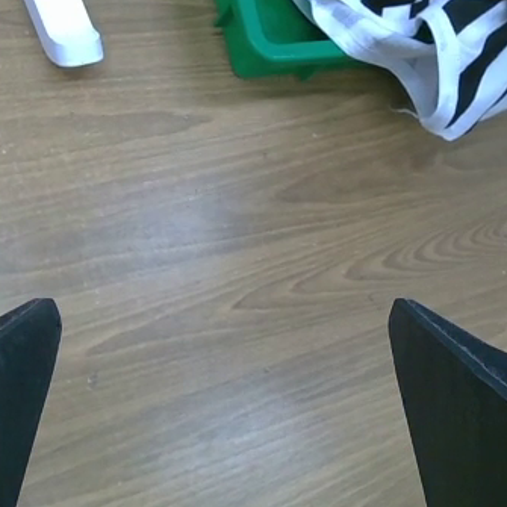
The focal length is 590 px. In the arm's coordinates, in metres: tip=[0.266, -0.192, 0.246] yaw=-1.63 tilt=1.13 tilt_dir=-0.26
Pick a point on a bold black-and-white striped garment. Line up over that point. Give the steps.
Bold black-and-white striped garment: at (426, 5)
Going straight down, the gripper lands at: (85, 345)
Gap right in the image ~ 0.192 m
Gap up in the image ~ 0.220 m
Image right, in the arm's axes = (cos(yaw), sin(yaw)) = (cos(-1.63), sin(-1.63)) = (-0.059, -0.998)
Image up, in the arm's axes = (-sin(yaw), cos(yaw)) = (0.998, -0.059)
Move = gap right * image right + gap up * image up = 0.192 * (-0.059, -0.998) + 0.220 * (0.998, -0.059) = (0.208, -0.205) m
Goal = tip + move = (0.266, -0.192) + (0.208, -0.205) = (0.474, -0.397) m
Length of the move = sqrt(0.208**2 + (-0.205)**2) = 0.292 m
Lined up to begin with (within 0.02 m)? 0.292 >= 0.02, so no
